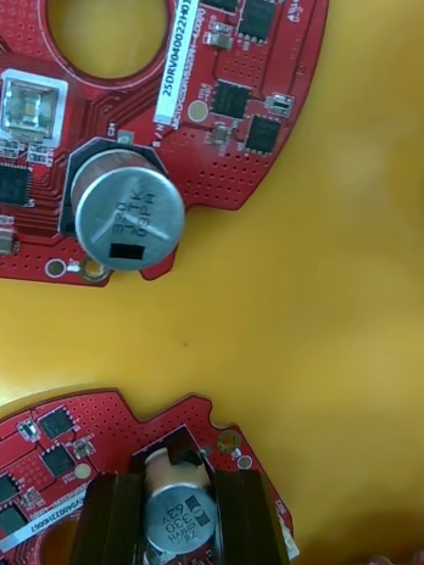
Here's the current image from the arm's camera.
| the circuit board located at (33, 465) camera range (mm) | 109 |
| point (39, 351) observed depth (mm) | 96 |
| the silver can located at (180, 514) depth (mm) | 101 |
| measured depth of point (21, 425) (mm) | 104 |
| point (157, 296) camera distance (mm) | 97 |
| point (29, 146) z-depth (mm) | 77 |
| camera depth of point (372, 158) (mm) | 96 |
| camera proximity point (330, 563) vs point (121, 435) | point (121, 435) |
